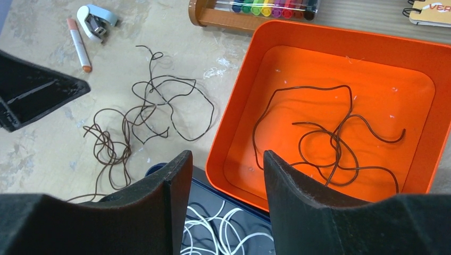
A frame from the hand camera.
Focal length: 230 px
The sideways correction needed to align the end effector with the stapler is 226 millimeters to the left.
The distance from the fingertips to the orange tray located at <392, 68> is 214 millimeters.
The distance separating the small notebook from the fingertips is 238 millimeters.
The gripper's remaining advance to be level with the pen located at <83, 58> is 263 millimeters.
To be level with the stapler, the gripper must still advance 310 millimeters.
